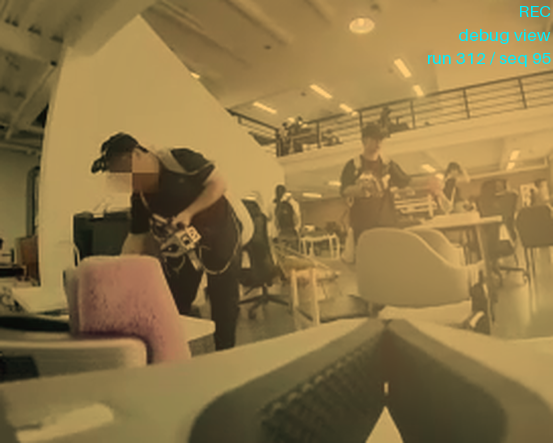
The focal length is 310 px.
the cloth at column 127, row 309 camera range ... 17 cm
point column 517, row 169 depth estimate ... 488 cm
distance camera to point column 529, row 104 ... 432 cm
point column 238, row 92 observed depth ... 719 cm
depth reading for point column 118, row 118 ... 327 cm
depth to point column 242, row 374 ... 8 cm
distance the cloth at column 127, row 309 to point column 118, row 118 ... 366 cm
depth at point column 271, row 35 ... 620 cm
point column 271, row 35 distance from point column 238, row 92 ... 157 cm
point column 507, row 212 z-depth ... 252 cm
